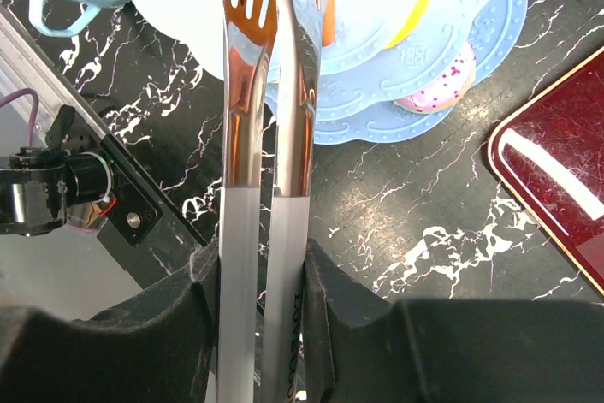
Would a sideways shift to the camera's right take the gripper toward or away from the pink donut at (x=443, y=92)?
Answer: toward
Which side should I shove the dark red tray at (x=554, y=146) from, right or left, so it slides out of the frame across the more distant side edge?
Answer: right
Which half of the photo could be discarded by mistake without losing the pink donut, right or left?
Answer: left
